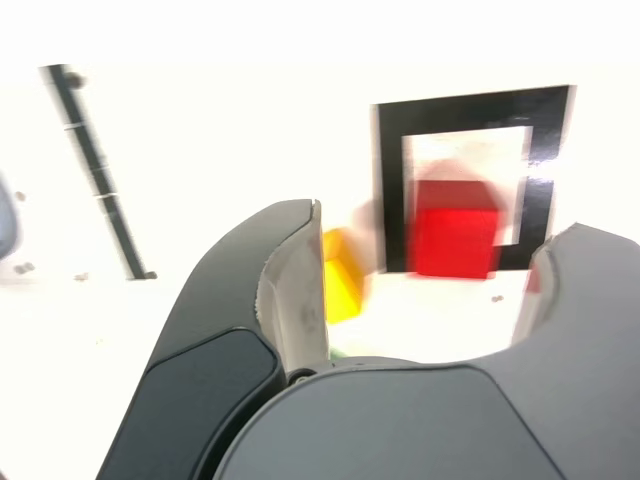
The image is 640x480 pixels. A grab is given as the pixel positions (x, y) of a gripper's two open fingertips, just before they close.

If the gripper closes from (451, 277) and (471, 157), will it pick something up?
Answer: Yes

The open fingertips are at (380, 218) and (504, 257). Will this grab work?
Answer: Yes

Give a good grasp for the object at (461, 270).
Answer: [[392, 220], [505, 223]]

